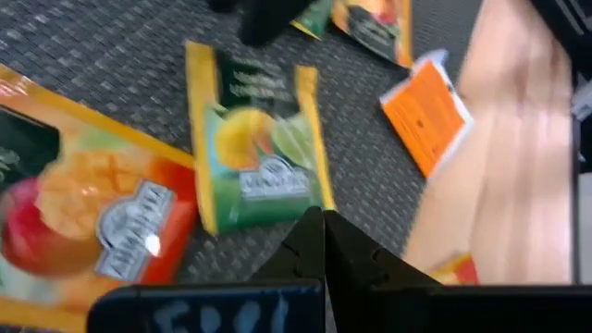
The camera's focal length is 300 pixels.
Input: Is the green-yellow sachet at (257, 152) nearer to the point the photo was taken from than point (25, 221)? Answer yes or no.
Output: no
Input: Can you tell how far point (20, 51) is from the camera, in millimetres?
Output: Maybe 97 millimetres.
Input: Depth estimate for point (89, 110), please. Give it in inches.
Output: Depth: 4.0 inches.
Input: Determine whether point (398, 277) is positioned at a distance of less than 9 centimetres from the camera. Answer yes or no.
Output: yes
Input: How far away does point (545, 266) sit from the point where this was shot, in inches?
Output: I'd say 9.6 inches.
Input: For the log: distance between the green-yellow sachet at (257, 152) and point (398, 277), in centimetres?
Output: I get 8.3 centimetres.
